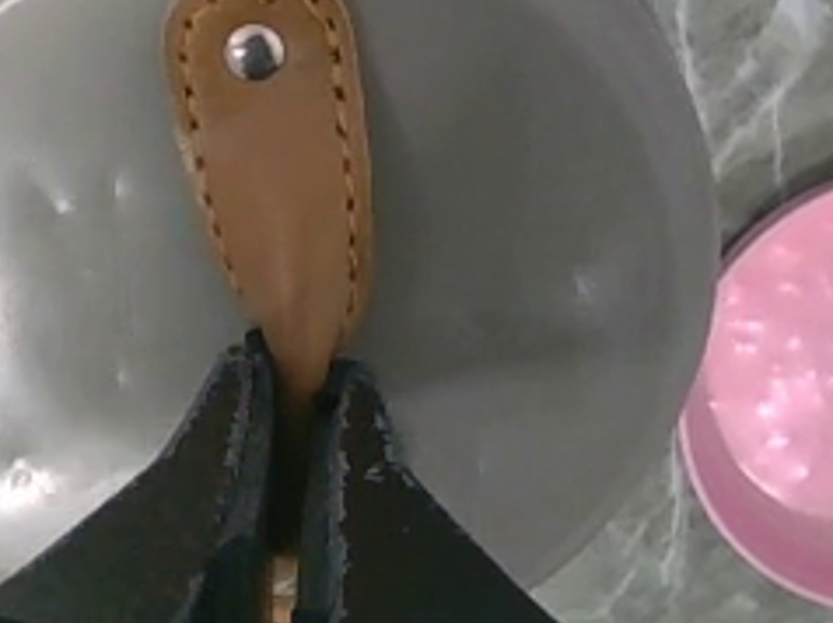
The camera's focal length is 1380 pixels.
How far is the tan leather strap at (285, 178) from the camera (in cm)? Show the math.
Physical size: about 1.8 cm
Endpoints: (198, 193), (370, 164)
Size in the image = sqrt((370 - 198)^2 + (193 - 164)^2) = 174 px
Distance from the camera = focal length * physical size / size in the image = 1380 * 1.8 / 174 = 14.3 cm
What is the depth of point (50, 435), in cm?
15.5
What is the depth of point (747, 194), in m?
0.338
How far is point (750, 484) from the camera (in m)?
0.352
